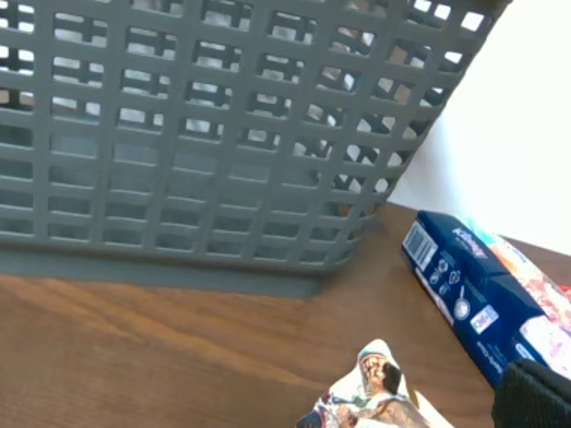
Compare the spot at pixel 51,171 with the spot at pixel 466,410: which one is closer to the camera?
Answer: The spot at pixel 51,171
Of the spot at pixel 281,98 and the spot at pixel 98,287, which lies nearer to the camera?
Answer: The spot at pixel 281,98
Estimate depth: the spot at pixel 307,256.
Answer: 380 millimeters
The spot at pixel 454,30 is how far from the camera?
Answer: 277 millimeters
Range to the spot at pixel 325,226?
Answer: 355 millimeters
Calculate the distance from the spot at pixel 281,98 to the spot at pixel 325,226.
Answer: 109 millimeters
